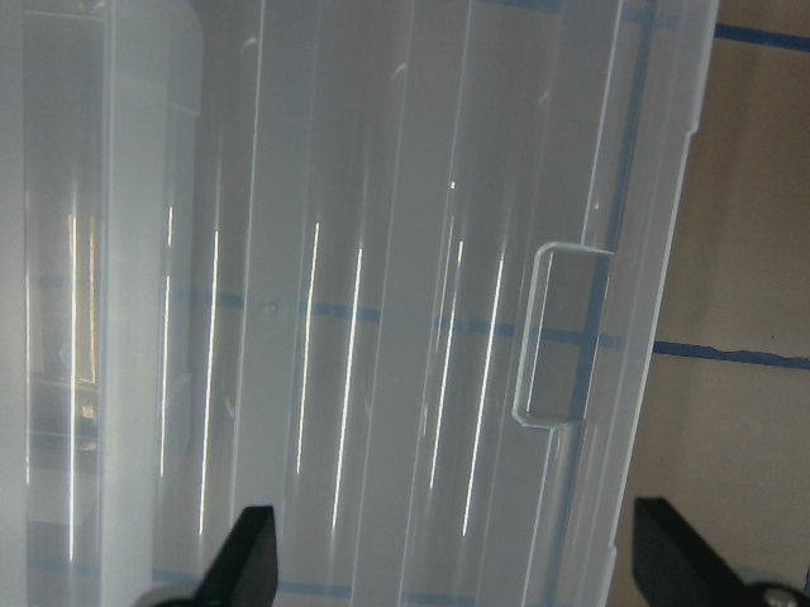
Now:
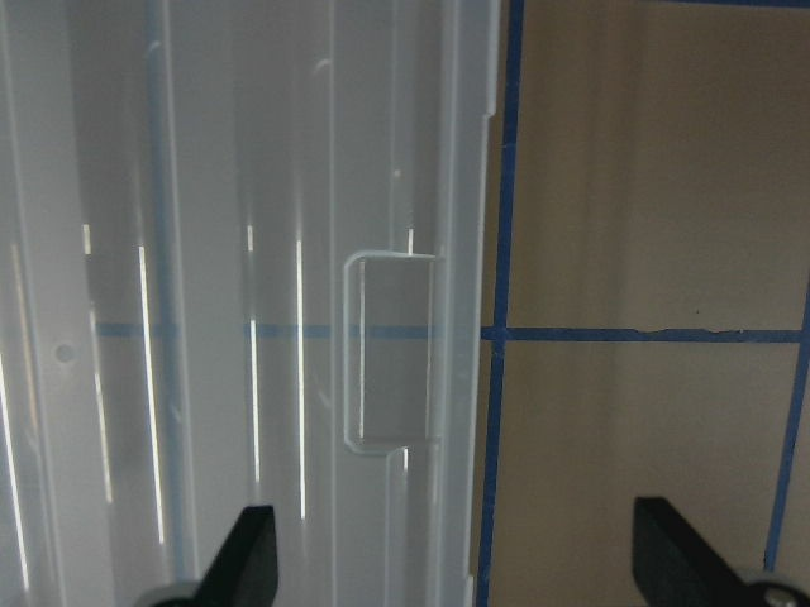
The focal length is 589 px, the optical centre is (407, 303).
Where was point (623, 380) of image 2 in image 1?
[697, 394]
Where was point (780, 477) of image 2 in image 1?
out of view
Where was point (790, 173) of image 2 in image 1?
out of view
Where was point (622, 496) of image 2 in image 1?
[682, 504]
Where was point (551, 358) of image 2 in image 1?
hidden
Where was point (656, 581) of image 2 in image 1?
on the gripper
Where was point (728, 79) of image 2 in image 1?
out of view
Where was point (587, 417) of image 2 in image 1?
[660, 426]
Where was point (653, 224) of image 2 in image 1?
[742, 251]
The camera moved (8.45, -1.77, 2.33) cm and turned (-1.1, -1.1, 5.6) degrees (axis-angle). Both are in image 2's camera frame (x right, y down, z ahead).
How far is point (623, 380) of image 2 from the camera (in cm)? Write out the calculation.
In image 1: (697, 394)
Lens distortion: small
With the camera's turn undone = (697, 394) rotated by (1.1, 1.1, -5.6) degrees = (718, 354)
Shift in x = 718 - 623 = 95 px
Pixels from centre = 718 - 407 = 311 px
Depth = (focal length × move right - pixels from centre × move ahead) / shift = (589 × 8.45 - 311 × 2.33) / 95 = (4977.05 - 724.63) / 95 = 4252.42 / 95 = 44.8 cm
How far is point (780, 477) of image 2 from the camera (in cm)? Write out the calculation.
In image 1: out of view, so can't triangulate
Depth ≈ 46.8 cm
